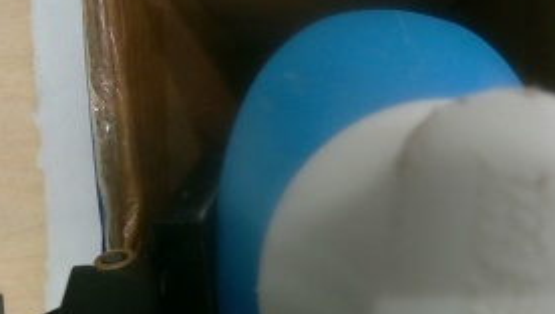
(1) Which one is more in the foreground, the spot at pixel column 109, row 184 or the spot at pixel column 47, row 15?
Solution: The spot at pixel column 109, row 184
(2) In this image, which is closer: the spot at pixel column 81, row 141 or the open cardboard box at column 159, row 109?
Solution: The open cardboard box at column 159, row 109
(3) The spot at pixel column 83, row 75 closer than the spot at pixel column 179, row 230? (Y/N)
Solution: N
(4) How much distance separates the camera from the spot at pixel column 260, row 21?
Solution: About 157 mm
